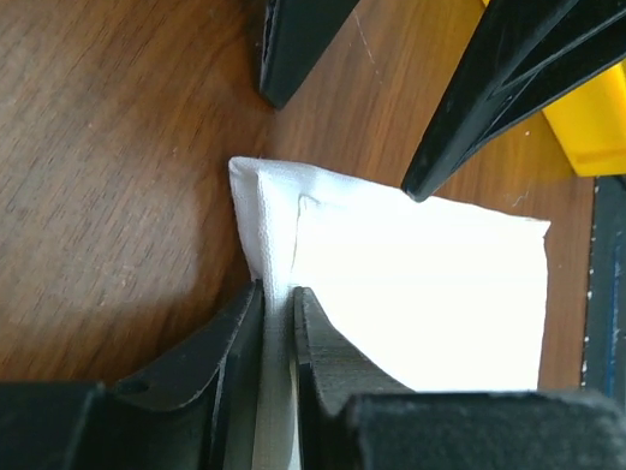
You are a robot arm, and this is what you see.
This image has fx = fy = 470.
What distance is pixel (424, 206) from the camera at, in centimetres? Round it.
Depth: 23 centimetres.
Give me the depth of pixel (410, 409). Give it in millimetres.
The camera is 33 millimetres from pixel (410, 409).
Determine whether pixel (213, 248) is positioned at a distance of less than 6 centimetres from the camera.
nope
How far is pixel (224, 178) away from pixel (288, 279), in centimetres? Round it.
Approximately 4 centimetres.
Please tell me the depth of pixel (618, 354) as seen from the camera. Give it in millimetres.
Looks like 463 millimetres.
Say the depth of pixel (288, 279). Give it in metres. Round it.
Estimated at 0.16 metres.
